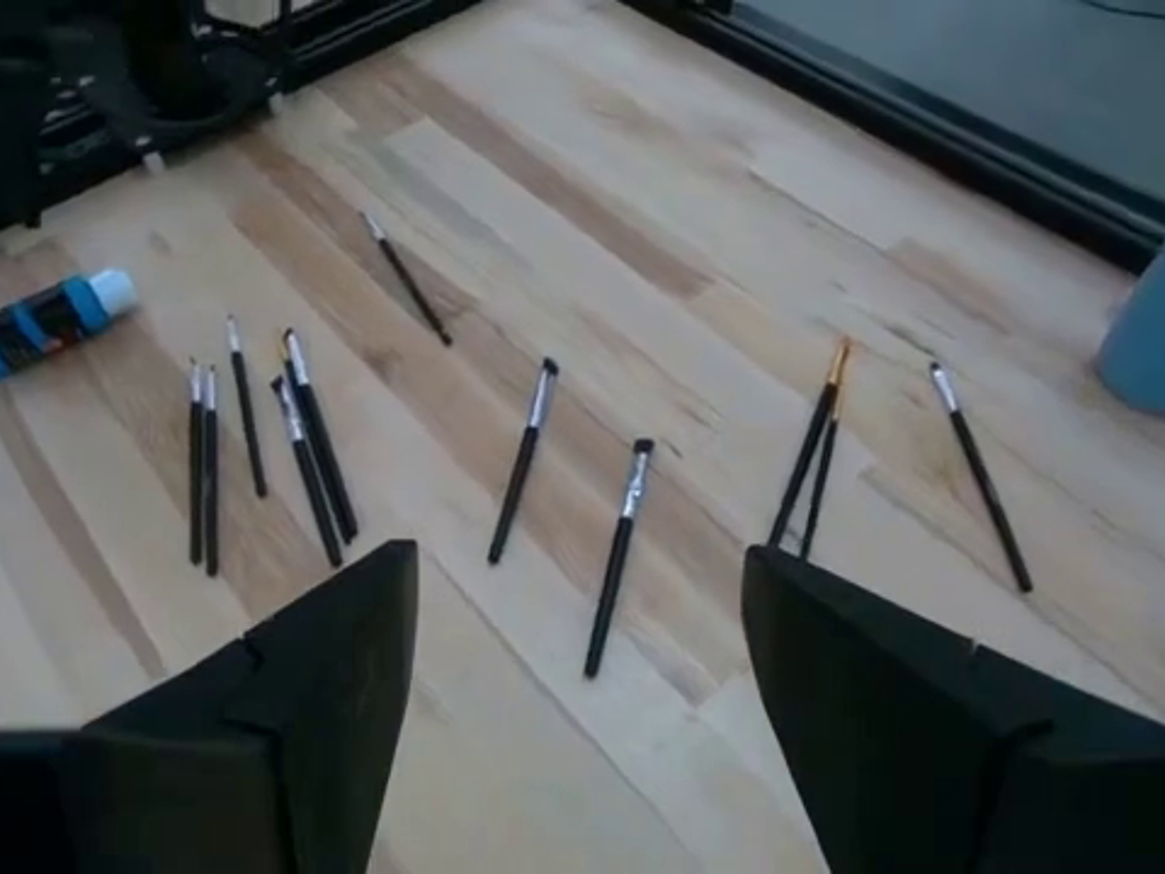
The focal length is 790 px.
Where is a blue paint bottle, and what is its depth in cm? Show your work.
Pixel: (52, 319)
Edges: (37, 292), (62, 347)
Span in the image = sqrt((62 - 37)^2 + (347 - 292)^2) = 60 px
Real span: about 3.5 cm
Depth = focal length * real span / span in the image = 790 * 3.5 / 60 = 46.1 cm
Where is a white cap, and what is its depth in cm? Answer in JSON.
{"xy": [110, 282], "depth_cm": 49.7}
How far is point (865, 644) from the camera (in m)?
0.075
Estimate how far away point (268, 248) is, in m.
0.538
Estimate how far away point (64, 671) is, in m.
0.378
